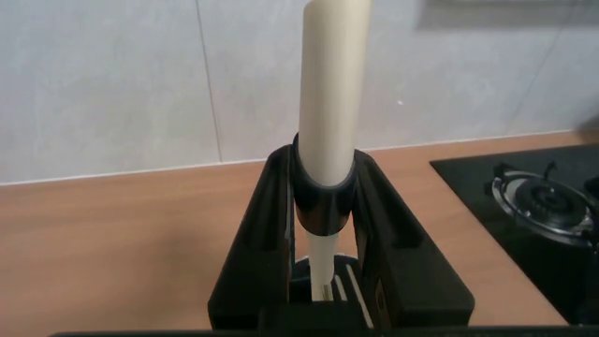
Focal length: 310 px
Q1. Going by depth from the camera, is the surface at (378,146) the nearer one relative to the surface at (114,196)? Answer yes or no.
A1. No

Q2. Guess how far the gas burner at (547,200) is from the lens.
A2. 0.647 meters

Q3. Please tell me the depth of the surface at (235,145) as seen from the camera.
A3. 0.700 meters

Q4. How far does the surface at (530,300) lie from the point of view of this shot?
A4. 0.484 meters

